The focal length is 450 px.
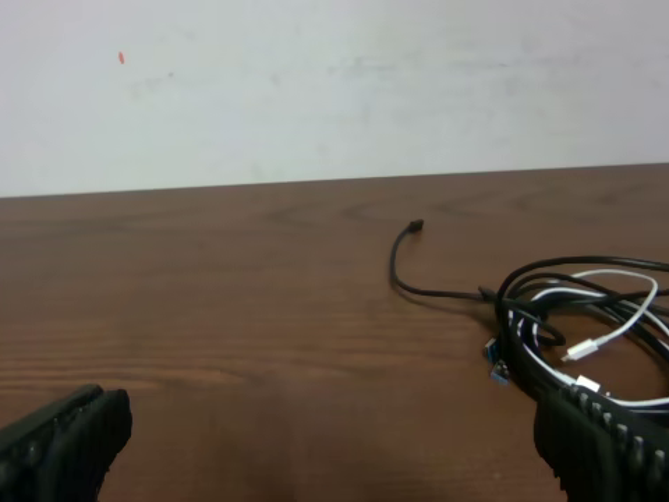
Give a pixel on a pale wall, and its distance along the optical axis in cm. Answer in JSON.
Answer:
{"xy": [332, 84], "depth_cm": 54.4}

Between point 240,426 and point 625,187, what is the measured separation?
0.54m

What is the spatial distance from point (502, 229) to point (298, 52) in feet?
1.00

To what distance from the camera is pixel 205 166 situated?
0.59 m

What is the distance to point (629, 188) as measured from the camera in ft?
1.84

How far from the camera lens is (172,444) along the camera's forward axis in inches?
10.96

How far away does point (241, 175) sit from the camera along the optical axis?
59.5 cm

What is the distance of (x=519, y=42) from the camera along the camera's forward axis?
0.54 meters

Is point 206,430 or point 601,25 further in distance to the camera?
point 601,25

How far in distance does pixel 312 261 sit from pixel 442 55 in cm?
29.8

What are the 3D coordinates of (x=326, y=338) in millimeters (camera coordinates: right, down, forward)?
(-6, 68, 354)

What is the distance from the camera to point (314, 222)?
0.52m

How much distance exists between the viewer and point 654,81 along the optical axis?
1.866 ft

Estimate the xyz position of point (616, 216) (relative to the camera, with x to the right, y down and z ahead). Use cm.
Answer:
(31.3, -3.8, 49.9)

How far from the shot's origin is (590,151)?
23.96 inches

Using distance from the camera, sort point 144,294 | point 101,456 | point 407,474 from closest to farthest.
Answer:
point 101,456, point 407,474, point 144,294

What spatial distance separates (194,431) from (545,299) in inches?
10.61

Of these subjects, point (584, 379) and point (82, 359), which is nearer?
point (584, 379)
